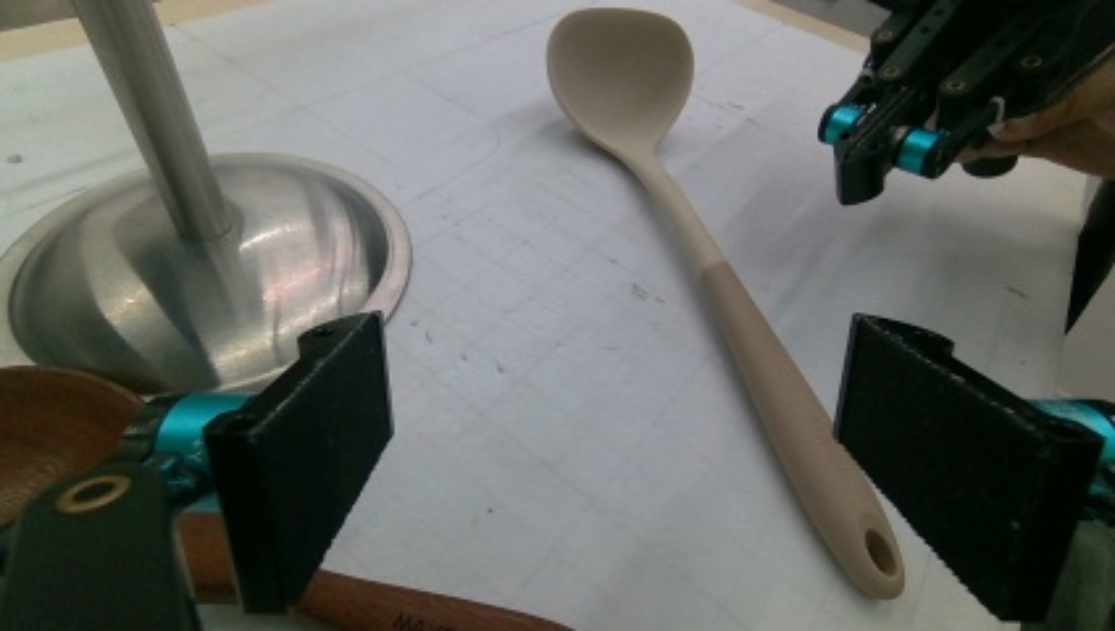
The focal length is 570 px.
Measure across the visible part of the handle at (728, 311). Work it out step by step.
Actual size ~ 21.6 cm
Endpoints: (638, 156), (894, 595)
Size in the image = sqrt((894 - 638)**2 + (595 - 156)**2) = 508 px
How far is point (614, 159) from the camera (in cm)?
31.6
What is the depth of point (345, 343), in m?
0.09
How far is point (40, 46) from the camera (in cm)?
32.3
